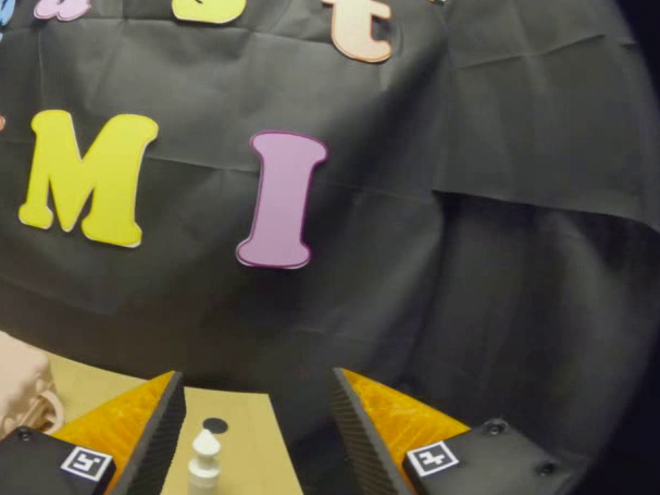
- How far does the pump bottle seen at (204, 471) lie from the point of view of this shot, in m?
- 0.335 meters.
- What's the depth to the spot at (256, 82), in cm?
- 69.5 centimeters.
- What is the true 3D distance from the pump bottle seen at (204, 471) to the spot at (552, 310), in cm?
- 72.2 centimeters.
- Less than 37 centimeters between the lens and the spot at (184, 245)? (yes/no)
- No.
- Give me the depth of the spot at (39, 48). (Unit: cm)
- 54.9 centimeters.
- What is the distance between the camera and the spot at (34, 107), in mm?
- 577 millimeters.
